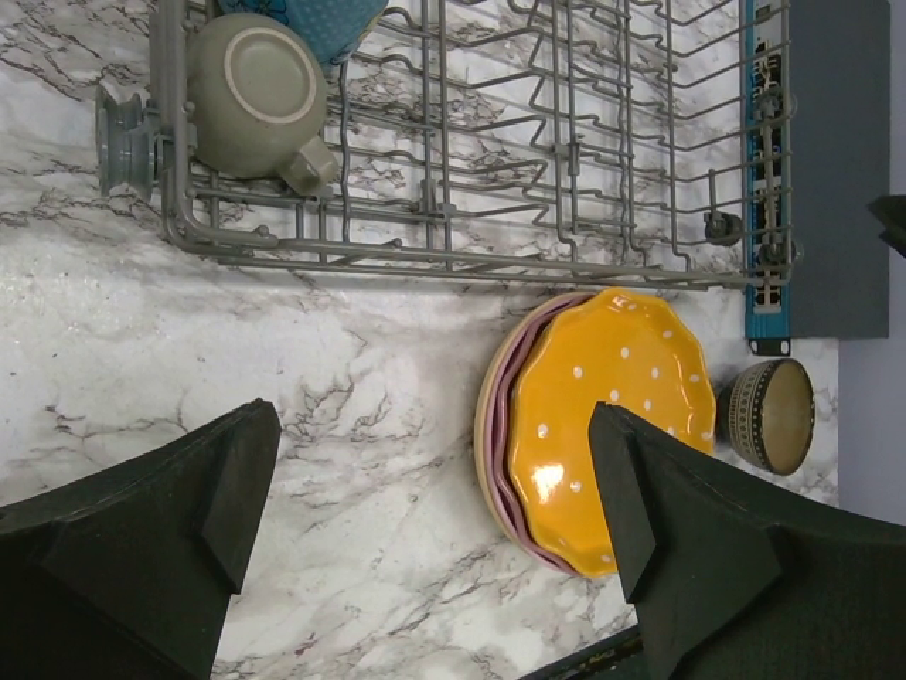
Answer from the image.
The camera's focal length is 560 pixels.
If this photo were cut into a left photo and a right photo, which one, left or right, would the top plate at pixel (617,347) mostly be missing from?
left
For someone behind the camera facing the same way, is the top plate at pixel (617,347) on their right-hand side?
yes
